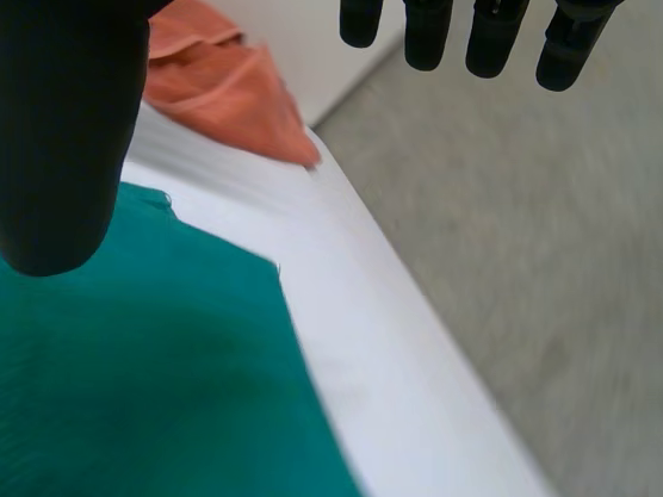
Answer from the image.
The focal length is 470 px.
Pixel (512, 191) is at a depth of 0.684 metres.
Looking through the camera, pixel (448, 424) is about 0.476 metres away.
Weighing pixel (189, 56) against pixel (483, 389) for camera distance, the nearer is pixel (189, 56).
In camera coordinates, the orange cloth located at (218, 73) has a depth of 0.540 metres.
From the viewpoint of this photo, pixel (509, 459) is 0.541 metres away.
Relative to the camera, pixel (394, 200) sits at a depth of 0.802 metres.
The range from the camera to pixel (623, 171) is 0.602 metres.
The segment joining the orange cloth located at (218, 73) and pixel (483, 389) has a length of 0.533 metres.
